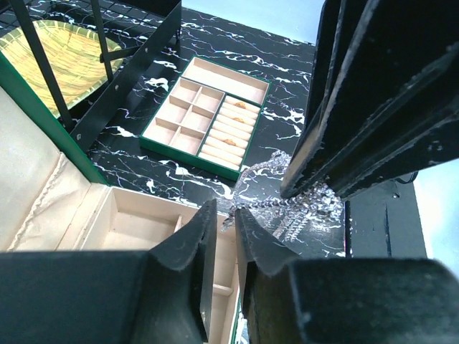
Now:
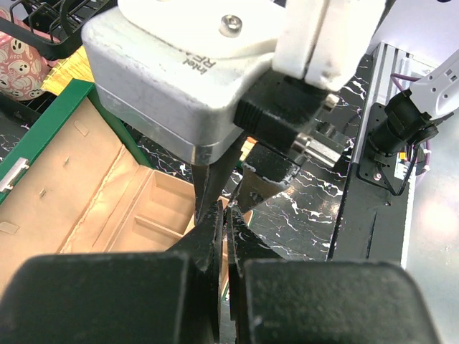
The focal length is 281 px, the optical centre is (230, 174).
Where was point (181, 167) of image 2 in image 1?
[149, 184]
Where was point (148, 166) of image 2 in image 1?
[103, 183]
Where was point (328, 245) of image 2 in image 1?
[343, 254]
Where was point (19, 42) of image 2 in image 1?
out of view
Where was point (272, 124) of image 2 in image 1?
moved
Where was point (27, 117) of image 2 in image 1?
out of view
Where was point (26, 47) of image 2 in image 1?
out of view
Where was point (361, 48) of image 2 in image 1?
moved
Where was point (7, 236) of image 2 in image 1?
out of view
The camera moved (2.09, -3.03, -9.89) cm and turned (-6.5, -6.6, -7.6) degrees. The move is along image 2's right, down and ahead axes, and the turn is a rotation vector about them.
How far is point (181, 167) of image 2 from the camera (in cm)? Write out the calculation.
In image 1: (149, 184)
Lens distortion: small
Corrected for the turn = (149, 184) rotated by (6.5, 6.6, 7.6) degrees = (184, 144)
Disparity in y = 144 - 167 = -23 px
Pixels from centre = 144 - 174 = -30 px
Depth = (focal length * move down - pixels from centre * move ahead) / disparity = (281 * (-3.03) - (-30) * (-9.89)) / (-23) = (-851.43 - 296.7) / (-23) = -1148.13 / (-23) = 49.9 cm
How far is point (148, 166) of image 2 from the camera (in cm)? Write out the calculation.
In image 1: (103, 183)
Lens distortion: small
Corrected for the turn = (103, 183) rotated by (6.5, 6.6, 7.6) degrees = (142, 137)
Disparity in y = 137 - 166 = -29 px
Pixels from centre = 137 - 174 = -37 px
Depth = (focal length * move down - pixels from centre * move ahead) / disparity = (281 * (-3.03) - (-37) * (-9.89)) / (-29) = (-851.43 - 365.93) / (-29) = -1217.36 / (-29) = 42.0 cm
